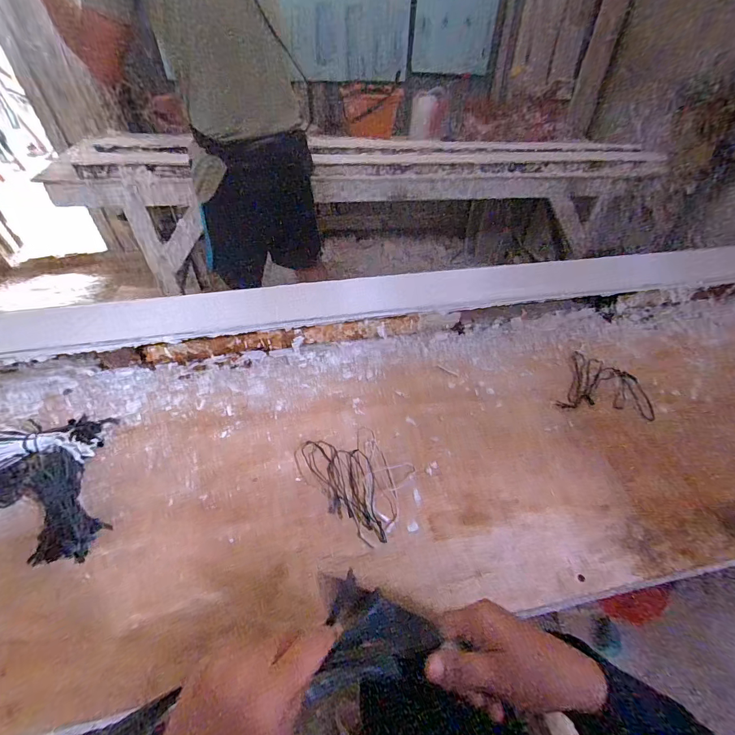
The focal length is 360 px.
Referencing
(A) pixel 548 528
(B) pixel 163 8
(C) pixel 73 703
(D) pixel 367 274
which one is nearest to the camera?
(C) pixel 73 703

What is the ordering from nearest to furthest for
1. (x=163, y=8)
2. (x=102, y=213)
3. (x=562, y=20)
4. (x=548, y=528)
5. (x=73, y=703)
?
(x=73, y=703)
(x=548, y=528)
(x=163, y=8)
(x=562, y=20)
(x=102, y=213)

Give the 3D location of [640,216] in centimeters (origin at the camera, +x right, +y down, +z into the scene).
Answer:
(131.5, -72.6, 175.6)

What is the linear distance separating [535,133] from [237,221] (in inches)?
55.76

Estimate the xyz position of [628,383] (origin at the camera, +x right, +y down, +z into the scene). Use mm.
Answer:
(443, 26, 619)

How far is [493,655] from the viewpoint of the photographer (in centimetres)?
27.0

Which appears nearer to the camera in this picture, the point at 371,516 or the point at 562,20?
the point at 371,516

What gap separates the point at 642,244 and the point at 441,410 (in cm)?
185.7

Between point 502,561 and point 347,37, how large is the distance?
7.318ft

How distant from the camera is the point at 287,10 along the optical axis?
1.64 metres

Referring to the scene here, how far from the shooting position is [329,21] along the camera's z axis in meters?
1.69

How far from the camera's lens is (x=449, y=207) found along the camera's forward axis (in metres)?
2.29

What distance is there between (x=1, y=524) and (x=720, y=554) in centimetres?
85.9

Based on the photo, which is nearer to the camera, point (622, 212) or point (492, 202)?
point (622, 212)

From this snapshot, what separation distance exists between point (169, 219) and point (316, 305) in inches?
37.27

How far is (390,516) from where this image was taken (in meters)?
0.45

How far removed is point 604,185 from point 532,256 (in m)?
0.55

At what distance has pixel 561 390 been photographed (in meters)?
0.61

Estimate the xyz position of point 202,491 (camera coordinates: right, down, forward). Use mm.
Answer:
(-211, 158, 465)

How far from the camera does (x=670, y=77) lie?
148.0cm

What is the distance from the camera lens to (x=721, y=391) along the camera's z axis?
0.65 m

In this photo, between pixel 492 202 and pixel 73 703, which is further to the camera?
pixel 492 202

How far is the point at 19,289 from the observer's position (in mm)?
1919
